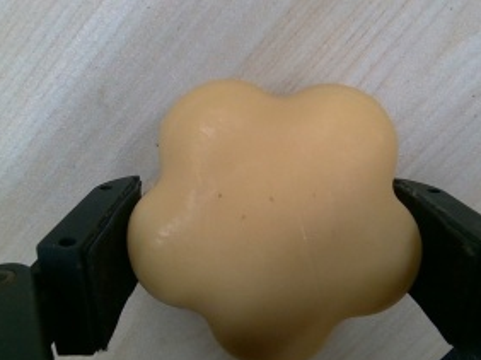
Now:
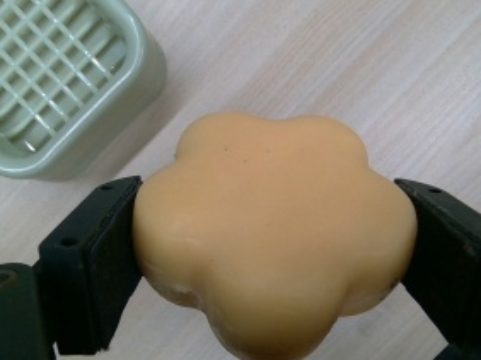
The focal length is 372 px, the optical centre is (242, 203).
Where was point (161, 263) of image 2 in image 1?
moved
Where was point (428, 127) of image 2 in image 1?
[370, 31]
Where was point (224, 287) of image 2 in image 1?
moved
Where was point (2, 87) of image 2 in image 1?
out of view
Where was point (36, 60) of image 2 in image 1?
out of view
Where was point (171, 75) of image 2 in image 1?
out of view
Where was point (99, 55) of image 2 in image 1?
out of view
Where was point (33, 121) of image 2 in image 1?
out of view
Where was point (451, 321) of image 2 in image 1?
on the gripper
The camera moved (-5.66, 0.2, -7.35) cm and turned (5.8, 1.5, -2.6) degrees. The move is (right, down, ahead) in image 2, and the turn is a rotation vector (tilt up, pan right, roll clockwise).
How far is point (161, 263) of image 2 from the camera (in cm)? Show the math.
Same point in image 1: it moved, so can't triangulate
Depth by eye ~ 7.7 cm
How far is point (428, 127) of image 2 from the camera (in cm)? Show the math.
Same point in image 1: (370, 31)
Lens distortion: small
Corrected for the turn = (370, 31) rotated by (-5.8, -1.5, 2.6) degrees = (361, 81)
Parallax in x = 361 - 428 = -67 px
Pixels from centre = 361 - 242 = 119 px
Depth = (focal length * move right - pixels from centre * move ahead) / parallax = (372 * (-5.66) - 119 * (-7.35)) / (-67) = (-2105.52 - (-874.65)) / (-67) = -1230.87 / (-67) = 18.4 cm
